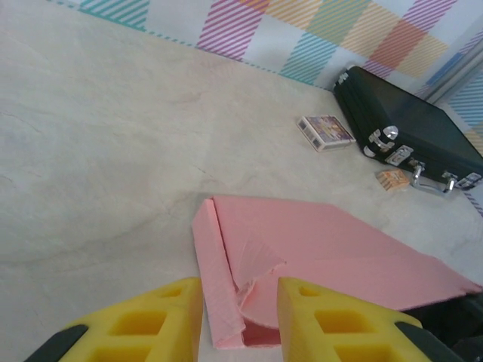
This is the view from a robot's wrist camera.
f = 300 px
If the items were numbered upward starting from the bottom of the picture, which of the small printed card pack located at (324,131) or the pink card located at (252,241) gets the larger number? The small printed card pack
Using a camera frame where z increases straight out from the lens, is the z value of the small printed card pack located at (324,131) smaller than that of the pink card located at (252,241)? No
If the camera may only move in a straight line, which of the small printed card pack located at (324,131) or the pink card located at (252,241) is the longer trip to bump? The small printed card pack
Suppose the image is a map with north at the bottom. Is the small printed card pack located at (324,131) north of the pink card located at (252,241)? No
